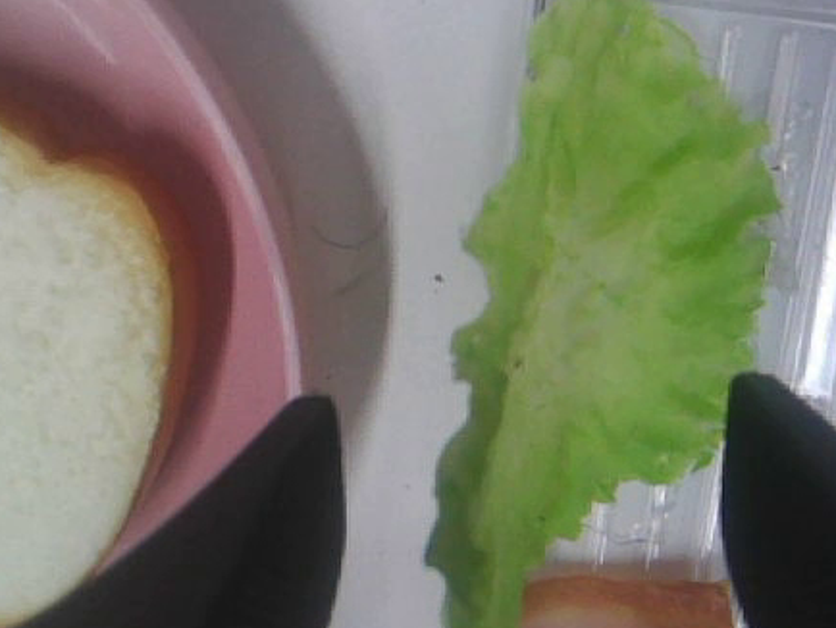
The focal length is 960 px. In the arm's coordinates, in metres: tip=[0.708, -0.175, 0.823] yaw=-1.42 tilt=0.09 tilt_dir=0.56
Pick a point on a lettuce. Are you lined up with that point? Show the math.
Lettuce: pixel (619, 245)
Where the gripper would land: (519, 332)
Offset right in the picture ≈ 0.018 m
Offset up in the picture ≈ 0.006 m
Picture right, in the arm's axes = (cos(yaw), sin(yaw)) = (cos(-1.42), sin(-1.42)) = (0.150, -0.989)
Picture up, in the arm's axes = (-sin(yaw), cos(yaw)) = (0.989, 0.150)
Move = offset right × picture right + offset up × picture up = 0.018 × (0.150, -0.989) + 0.006 × (0.989, 0.150) = (0.009, -0.017) m
New position = tip + move = (0.708, -0.175) + (0.009, -0.017) = (0.717, -0.192) m
Distance to move = √(0.009² + (-0.017)²) = 0.019 m
Lined up (within 0.02 m)? 0.019 < 0.02, so yes
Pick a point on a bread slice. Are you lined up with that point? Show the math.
Bread slice: pixel (33, 259)
Where the gripper would land: (519, 332)
Offset right in the picture ≈ -0.084 m
Offset up in the picture ≈ 0.007 m
Picture right, in the arm's axes = (cos(yaw), sin(yaw)) = (cos(-1.42), sin(-1.42)) = (0.150, -0.989)
Picture up, in the arm's axes = (-sin(yaw), cos(yaw)) = (0.989, 0.150)
Move = offset right × picture right + offset up × picture up = -0.084 × (0.150, -0.989) + 0.007 × (0.989, 0.150) = (-0.006, 0.084) m
New position = tip + move = (0.708, -0.175) + (-0.006, 0.084) = (0.702, -0.091) m
Distance to move = √((-0.006)² + 0.084²) = 0.084 m
Lined up (within 0.02 m)? 0.084 ≥ 0.02, so no
